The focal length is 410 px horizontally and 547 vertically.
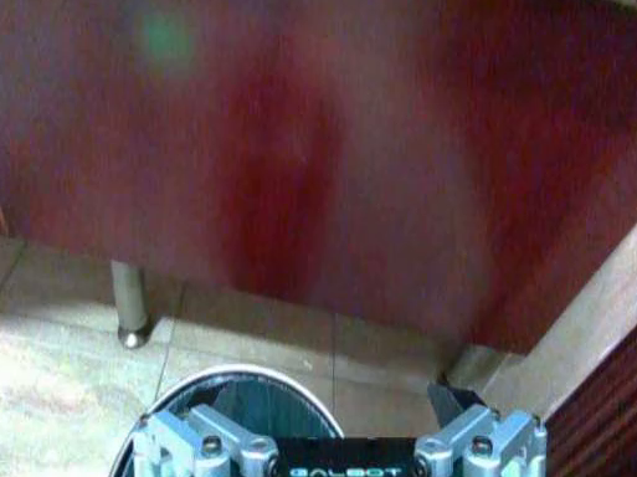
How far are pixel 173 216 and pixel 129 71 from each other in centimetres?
13.7

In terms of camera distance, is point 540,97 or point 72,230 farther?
point 72,230

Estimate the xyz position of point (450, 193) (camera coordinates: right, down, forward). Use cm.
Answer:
(14.5, -3.7, 45.0)

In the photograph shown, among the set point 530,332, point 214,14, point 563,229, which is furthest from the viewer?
point 530,332

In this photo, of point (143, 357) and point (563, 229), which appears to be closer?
point (563, 229)

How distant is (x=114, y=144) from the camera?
42.4 cm

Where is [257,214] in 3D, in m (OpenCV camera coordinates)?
(-0.071, -0.021, 0.470)

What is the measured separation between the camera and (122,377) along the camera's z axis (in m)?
0.650

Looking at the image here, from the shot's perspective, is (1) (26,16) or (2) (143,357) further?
(2) (143,357)

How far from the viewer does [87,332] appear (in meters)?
0.676

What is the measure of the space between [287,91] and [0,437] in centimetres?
56.4

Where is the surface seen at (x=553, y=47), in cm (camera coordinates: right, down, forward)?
(20.6, -12.5, 36.2)

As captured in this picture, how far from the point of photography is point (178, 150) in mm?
427

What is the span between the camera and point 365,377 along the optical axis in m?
0.734

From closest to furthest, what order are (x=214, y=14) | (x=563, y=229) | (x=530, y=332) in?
(x=214, y=14), (x=563, y=229), (x=530, y=332)

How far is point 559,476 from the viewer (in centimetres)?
52.8

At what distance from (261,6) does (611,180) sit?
1.273 feet

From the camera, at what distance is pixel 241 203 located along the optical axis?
46.3 cm

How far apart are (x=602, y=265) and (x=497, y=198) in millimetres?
175

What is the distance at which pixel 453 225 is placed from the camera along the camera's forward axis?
0.475m

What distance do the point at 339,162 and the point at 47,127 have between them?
11.88 inches

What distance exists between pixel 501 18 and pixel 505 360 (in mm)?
440

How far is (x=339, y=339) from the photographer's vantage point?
0.775 m
